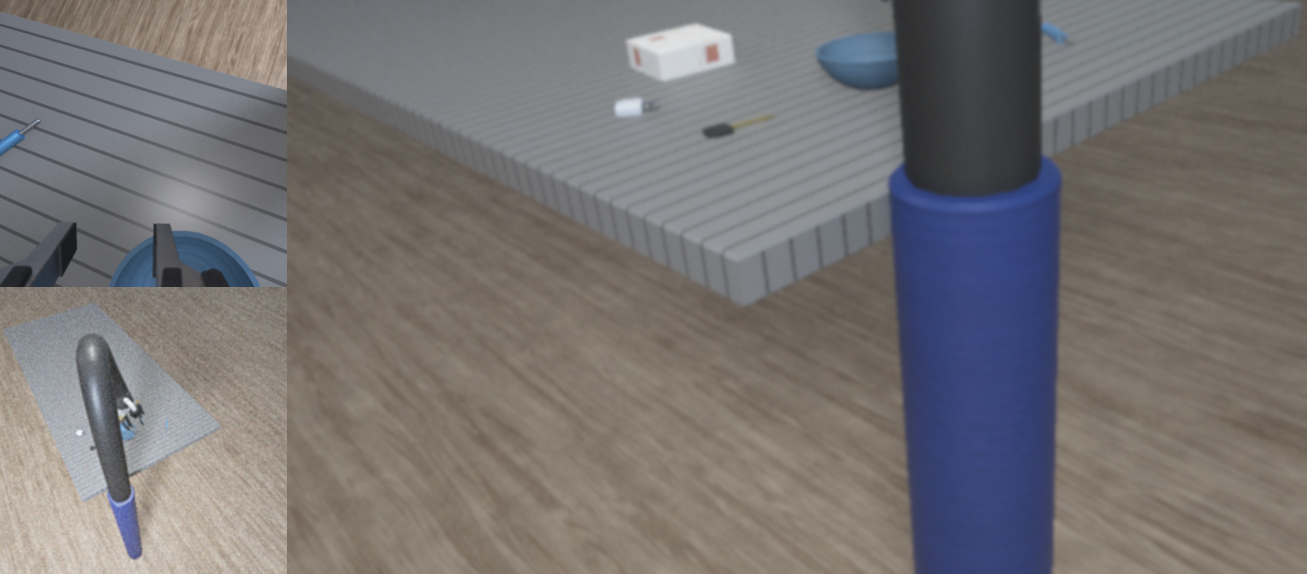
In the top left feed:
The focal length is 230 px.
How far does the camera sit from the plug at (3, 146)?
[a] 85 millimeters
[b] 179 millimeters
b
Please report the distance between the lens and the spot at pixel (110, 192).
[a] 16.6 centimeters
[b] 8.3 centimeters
a
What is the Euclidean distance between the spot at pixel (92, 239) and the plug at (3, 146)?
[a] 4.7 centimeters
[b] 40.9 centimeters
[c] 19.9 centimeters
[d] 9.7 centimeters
d
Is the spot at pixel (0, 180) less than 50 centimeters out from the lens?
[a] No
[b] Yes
b
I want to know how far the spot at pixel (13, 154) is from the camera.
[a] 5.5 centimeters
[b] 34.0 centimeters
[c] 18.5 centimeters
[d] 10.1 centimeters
c
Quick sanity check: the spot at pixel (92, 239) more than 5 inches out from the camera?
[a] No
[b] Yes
b
